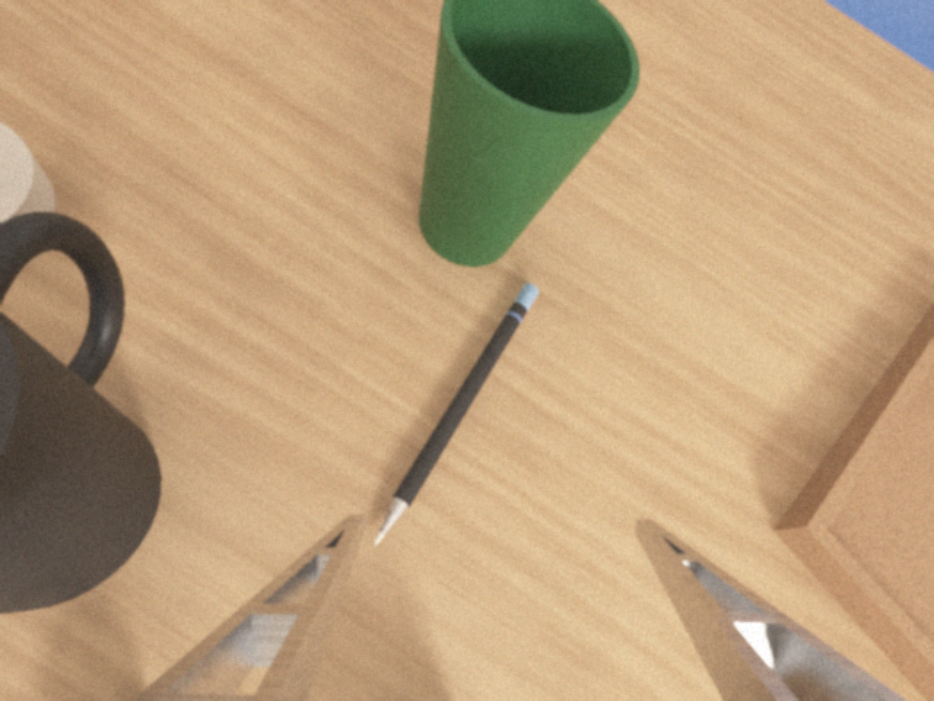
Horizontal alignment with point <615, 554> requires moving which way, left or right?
Right.
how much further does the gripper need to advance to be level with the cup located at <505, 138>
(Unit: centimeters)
3.9 centimeters.
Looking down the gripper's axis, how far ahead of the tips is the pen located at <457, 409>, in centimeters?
7.3 centimeters.
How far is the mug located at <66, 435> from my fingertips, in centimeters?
10.9 centimeters.
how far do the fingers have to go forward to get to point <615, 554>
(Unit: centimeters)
6.5 centimeters.
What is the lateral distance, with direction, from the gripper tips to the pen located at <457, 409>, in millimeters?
Left: 14 millimeters.
